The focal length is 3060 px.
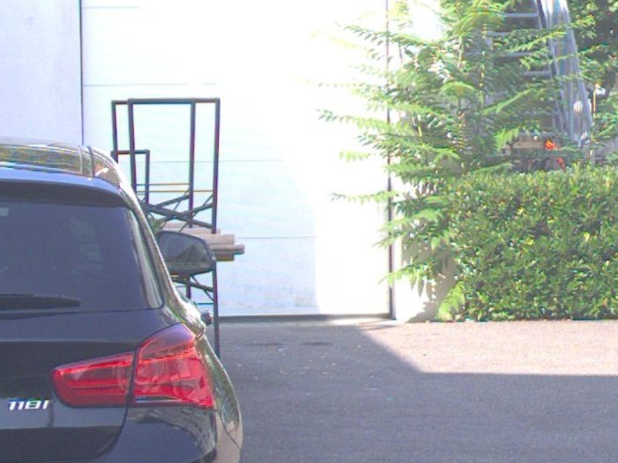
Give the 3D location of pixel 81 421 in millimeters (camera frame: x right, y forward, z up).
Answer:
(-556, 7552, -464)

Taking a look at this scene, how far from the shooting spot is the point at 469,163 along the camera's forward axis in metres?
23.6

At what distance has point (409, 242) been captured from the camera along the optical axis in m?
24.0

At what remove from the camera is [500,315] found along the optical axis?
882 inches

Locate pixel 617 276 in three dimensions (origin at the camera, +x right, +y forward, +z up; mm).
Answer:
(2201, 21798, -327)

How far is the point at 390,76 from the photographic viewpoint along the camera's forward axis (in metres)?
24.3

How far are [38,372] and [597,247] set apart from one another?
565 inches

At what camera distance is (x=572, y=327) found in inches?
818

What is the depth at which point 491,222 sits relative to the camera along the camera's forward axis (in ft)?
72.1

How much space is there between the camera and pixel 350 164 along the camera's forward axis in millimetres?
24383

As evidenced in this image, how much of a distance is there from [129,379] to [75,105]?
52.4 ft

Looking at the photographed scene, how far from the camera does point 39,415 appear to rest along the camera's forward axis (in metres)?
7.56

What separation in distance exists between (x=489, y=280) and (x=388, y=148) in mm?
2529

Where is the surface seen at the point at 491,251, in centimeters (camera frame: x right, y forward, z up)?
(132, 2207, -14)

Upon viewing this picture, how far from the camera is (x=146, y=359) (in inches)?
302
